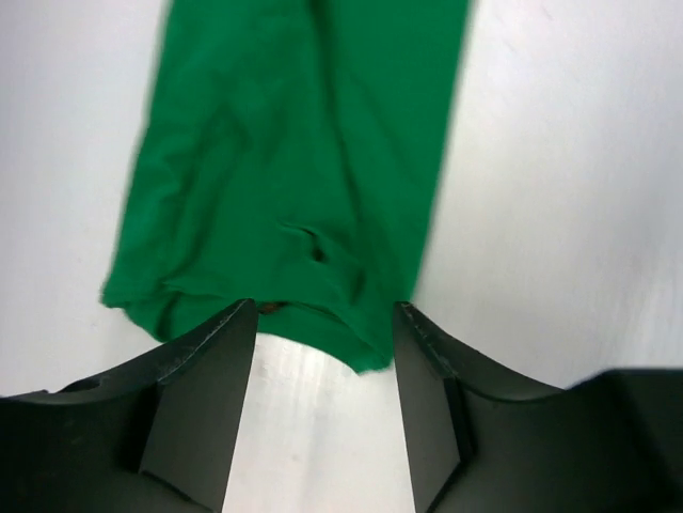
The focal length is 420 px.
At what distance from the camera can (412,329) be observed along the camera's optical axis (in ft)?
0.366

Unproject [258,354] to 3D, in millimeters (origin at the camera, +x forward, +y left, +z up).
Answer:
(278, 52, -61)

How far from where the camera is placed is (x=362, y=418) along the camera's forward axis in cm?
26.2

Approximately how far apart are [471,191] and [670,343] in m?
0.135

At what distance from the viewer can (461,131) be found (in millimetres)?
249

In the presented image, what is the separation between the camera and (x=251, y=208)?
27.7 cm

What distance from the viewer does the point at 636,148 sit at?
228mm

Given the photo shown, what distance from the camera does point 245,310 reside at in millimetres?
141

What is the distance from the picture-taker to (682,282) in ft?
0.729

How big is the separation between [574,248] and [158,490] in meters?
0.236

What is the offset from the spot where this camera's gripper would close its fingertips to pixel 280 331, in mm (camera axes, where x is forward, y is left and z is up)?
(123, 32, -28)

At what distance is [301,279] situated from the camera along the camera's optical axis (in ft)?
0.883

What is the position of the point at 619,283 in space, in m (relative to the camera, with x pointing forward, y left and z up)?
(0.229, -0.157, -0.011)

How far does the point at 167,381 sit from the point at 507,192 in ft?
0.723

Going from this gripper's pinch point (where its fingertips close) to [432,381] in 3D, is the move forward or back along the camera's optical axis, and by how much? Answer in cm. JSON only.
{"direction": "back", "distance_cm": 6.4}

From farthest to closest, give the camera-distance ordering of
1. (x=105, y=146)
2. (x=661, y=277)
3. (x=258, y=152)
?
(x=105, y=146) > (x=258, y=152) > (x=661, y=277)

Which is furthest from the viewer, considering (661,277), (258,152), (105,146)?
(105,146)

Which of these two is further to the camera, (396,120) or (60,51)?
(60,51)

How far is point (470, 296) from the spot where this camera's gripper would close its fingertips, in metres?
0.129

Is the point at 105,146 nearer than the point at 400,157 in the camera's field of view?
No

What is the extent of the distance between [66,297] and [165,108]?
0.162 meters

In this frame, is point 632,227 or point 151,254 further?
point 151,254

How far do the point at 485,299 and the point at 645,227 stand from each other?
9.4cm

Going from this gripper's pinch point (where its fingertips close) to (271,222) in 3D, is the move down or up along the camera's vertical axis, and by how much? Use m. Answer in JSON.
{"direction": "up", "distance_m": 0.043}

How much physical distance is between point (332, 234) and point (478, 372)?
0.188m

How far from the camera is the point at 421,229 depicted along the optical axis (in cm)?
25.2

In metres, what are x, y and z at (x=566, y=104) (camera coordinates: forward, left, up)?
(0.236, -0.131, 0.091)
